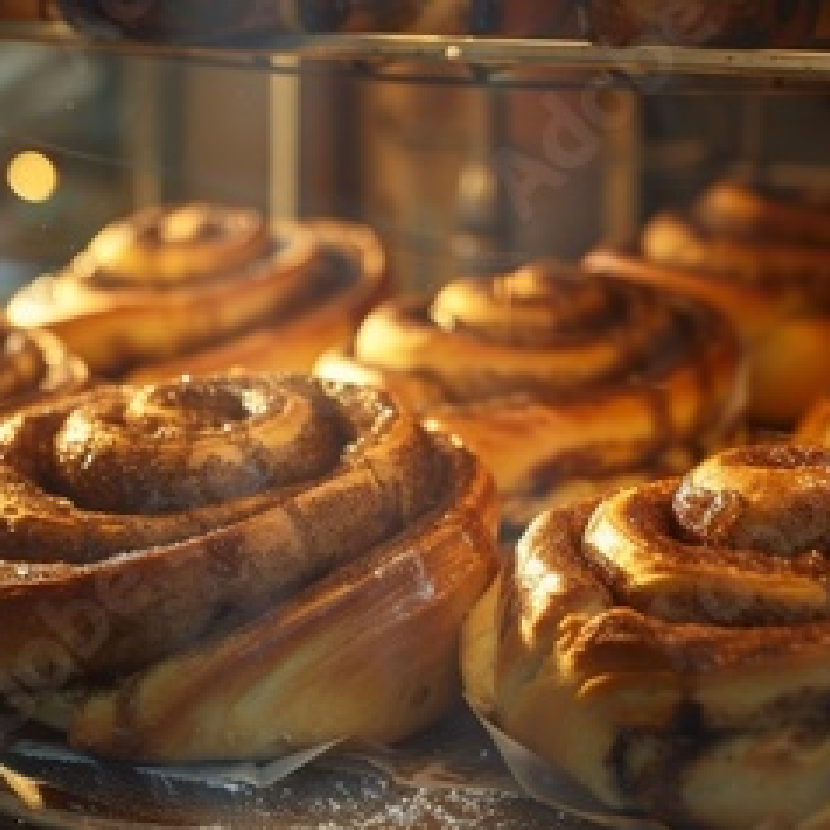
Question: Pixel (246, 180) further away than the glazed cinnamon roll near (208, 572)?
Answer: Yep

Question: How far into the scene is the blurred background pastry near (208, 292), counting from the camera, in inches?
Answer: Around 28.9 in.

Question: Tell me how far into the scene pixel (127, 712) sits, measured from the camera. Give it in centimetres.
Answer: Looks like 54.9 cm.

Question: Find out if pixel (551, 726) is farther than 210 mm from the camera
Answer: Yep

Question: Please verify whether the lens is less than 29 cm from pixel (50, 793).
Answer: Nope

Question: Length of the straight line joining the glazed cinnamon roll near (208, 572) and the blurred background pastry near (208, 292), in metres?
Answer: About 0.196 m apart.

